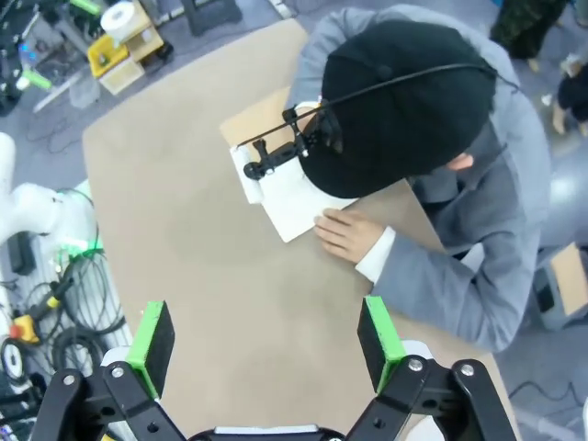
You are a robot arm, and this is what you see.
Question: Determine the distance from pixel (228,391) to pixel (28,286). Use inches. Just the number.
Answer: 30.0

Question: Does pixel (39,233) fall at a range of less than 50 in from the camera?
Answer: Yes.

Question: Measure the straight-line distance from pixel (65,38) to pixel (39,233). Use inches. Just the number.
Answer: 98.4

Question: How far back from the lens is pixel (228,391) in inches? Just the number.
Answer: 21.0

Question: Which is nearer in depth, pixel (559,317) or pixel (436,231)?
Answer: pixel (436,231)

